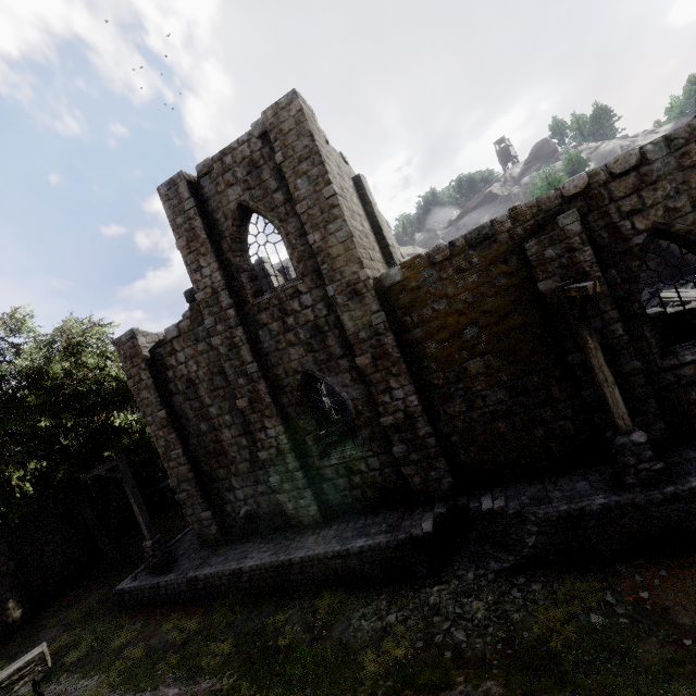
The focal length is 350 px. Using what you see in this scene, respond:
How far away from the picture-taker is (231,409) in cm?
1284

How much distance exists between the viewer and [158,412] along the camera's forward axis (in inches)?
536

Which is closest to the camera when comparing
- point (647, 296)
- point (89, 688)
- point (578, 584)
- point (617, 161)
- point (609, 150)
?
point (578, 584)

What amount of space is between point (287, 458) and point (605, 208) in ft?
37.7

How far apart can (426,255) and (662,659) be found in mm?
9224

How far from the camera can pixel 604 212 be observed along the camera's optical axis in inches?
332

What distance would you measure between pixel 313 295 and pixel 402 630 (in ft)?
29.5

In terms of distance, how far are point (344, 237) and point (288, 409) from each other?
5953 mm

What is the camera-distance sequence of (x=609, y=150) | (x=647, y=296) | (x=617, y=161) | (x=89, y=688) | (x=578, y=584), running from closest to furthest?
1. (x=578, y=584)
2. (x=617, y=161)
3. (x=89, y=688)
4. (x=647, y=296)
5. (x=609, y=150)

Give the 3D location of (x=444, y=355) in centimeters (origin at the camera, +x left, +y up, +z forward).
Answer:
(-280, -21, 1012)

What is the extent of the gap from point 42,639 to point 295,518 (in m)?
11.4

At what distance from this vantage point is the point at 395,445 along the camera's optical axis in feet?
34.9

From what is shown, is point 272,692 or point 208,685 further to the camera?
point 208,685

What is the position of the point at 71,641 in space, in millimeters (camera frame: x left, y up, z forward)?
(9923, -10508, 12477)

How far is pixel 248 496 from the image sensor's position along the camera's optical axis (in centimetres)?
1320

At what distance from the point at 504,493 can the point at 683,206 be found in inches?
320

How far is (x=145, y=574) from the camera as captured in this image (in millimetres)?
13984

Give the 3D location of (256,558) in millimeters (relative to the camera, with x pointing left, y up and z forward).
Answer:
(3064, -7015, 11602)

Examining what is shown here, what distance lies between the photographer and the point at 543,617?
6.88m

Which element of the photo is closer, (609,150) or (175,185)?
(175,185)

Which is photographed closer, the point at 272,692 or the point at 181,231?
the point at 272,692

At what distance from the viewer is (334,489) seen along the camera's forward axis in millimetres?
11898

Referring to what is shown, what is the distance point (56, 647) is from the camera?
1245cm
